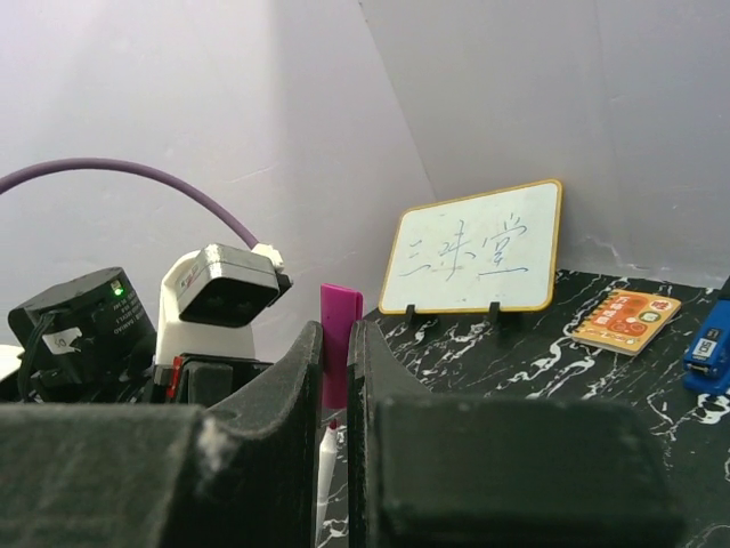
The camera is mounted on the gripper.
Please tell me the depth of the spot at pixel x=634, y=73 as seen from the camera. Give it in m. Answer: 0.506m
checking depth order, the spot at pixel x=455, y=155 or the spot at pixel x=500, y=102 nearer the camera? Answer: the spot at pixel x=500, y=102
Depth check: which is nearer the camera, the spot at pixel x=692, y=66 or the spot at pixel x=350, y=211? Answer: the spot at pixel x=692, y=66
